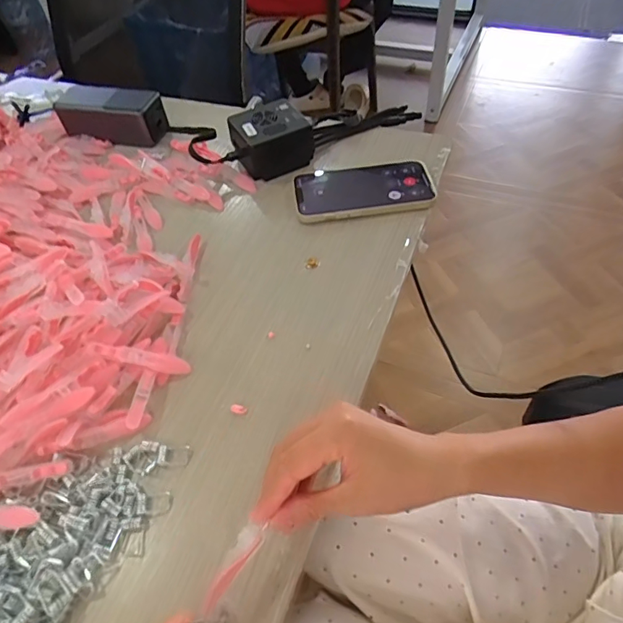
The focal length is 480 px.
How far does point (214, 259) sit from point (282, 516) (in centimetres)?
26.8

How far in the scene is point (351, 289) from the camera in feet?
1.446

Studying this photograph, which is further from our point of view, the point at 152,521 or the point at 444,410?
the point at 444,410

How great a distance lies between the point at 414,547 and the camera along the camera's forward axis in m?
0.357

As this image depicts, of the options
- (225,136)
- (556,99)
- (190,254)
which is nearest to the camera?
(190,254)

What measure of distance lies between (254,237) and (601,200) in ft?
5.266

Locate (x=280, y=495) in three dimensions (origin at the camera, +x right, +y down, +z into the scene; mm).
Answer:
(-18, 106, 273)

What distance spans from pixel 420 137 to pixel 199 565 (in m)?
0.492

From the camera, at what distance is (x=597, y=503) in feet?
1.110

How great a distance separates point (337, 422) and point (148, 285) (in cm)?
23.2

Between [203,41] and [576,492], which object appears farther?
[203,41]

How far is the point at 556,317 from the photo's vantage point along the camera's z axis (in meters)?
1.312

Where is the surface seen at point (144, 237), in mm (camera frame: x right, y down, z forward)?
(-170, -76, 487)

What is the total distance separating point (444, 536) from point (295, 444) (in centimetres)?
16.4

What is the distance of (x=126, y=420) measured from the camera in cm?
35.6

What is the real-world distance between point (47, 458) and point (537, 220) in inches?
61.44

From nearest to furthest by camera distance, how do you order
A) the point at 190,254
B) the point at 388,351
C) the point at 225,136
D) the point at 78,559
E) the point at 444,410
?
the point at 78,559 < the point at 190,254 < the point at 225,136 < the point at 444,410 < the point at 388,351

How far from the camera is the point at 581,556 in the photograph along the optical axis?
401mm

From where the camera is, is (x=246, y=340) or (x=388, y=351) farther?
(x=388, y=351)

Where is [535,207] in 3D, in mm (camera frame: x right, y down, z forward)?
(746, -347, 1584)

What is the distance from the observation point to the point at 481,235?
4.994 ft

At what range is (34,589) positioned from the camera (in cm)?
28.6

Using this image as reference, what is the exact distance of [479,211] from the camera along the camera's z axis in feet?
5.141
